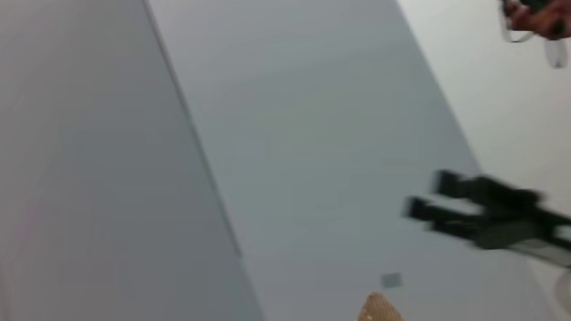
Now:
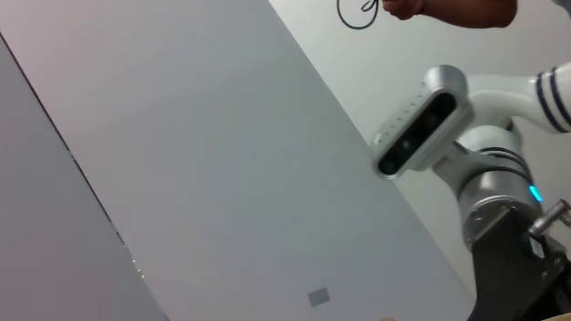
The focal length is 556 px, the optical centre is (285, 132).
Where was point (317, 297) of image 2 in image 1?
[390, 280]
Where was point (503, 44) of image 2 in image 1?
out of view
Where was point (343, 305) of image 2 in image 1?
[410, 294]
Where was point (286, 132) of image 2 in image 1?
[379, 117]
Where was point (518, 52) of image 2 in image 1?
out of view
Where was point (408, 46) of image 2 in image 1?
[524, 54]
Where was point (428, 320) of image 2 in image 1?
out of view
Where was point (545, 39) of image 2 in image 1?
out of view
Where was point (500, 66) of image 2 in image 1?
out of view
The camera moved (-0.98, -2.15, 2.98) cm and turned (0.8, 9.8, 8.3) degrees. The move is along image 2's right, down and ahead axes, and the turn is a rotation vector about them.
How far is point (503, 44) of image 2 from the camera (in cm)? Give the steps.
Same point in image 1: out of view, so can't triangulate
Depth ≈ 206.0 cm
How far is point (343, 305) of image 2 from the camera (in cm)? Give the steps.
Same point in image 1: (410, 294)
Lens distortion: small
With the camera's turn undone = (410, 294) rotated by (-0.8, -9.8, -8.3) degrees = (335, 285)
Disparity in y = 285 - 305 = -20 px
Pixels from centre = 285 - 132 = 153 px
Depth = (focal length · move down - pixels from centre · move ahead) / disparity = (556 · (-2.15) - 153 · 2.98) / (-20) = (-1195.4 - 455.94) / (-20) = -1651.34 / (-20) = 82.6 cm
